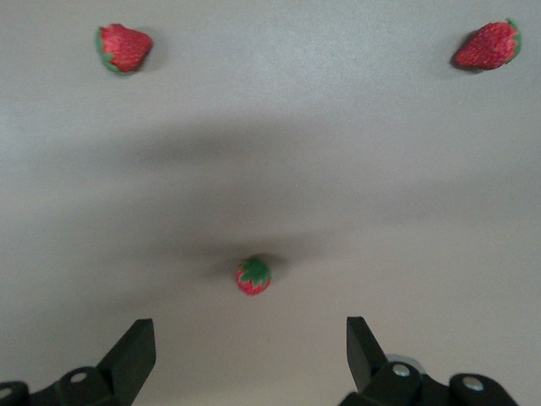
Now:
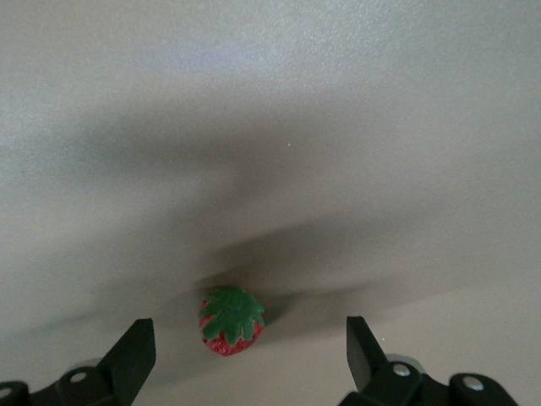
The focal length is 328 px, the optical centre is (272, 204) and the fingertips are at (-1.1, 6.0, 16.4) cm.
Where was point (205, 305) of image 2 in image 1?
[241, 266]
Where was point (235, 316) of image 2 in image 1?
[258, 273]
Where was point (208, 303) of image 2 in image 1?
[242, 265]
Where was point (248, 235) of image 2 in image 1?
[269, 229]
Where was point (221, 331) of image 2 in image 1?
[250, 280]
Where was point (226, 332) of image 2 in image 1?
[253, 280]
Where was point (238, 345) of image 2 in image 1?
[258, 289]
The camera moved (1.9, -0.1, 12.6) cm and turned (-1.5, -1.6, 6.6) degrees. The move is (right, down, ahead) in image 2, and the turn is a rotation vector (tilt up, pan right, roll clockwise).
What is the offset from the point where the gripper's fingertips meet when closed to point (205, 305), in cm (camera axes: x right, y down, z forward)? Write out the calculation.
In image 1: (241, 266)
Lens distortion: small
Without the rotation = (241, 266) rotated by (1.5, 1.6, -6.6) degrees = (257, 260)
Parallax in x = 257 - 205 = 52 px
Pixels from centre = 257 - 272 = -15 px
Depth = (focal length * move right - pixels from centre * move ahead) / parallax = (328 * 1.9 - (-15) * 12.6) / 52 = (623.2 - (-189)) / 52 = 812.2 / 52 = 15.6 cm
Right of the camera = (x - centre x) * depth / focal length = (205 - 272) * 15.6 / 328 = -3.2 cm
Down from the camera = (y - centre y) * depth / focal length = (305 - 204) * 15.6 / 328 = 4.8 cm
From the fingertips = (right, down, depth) - fingertips = (-3.2, 4.8, 15.6) - (-1.1, 6.0, 16.4) = (-2.1, -1.2, -0.8) cm
Between the fingers? maybe
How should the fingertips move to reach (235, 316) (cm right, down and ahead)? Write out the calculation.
In image 1: (258, 273)
Lens distortion: small
Without the rotation = (258, 273) rotated by (1.5, 1.6, -6.6) degrees = (275, 265)
Parallax in y = 265 - 316 = -51 px
Pixels from centre = 265 - 204 = 61 px
Depth = (focal length * move down - pixels from centre * move ahead) / parallax = (328 * (-0.1) - 61 * 12.6) / (-51) = (-32.8 - 768.6) / (-51) = -801.4 / (-51) = 15.7 cm
Right of the camera = (x - centre x) * depth / focal length = (235 - 272) * 15.7 / 328 = -1.8 cm
Down from the camera = (y - centre y) * depth / focal length = (316 - 204) * 15.7 / 328 = 5.4 cm
From the fingertips = (right, down, depth) - fingertips = (-1.8, 5.4, 15.7) - (-1.1, 6.0, 16.4) = (-0.7, -0.6, -0.7) cm
Between the fingers? yes
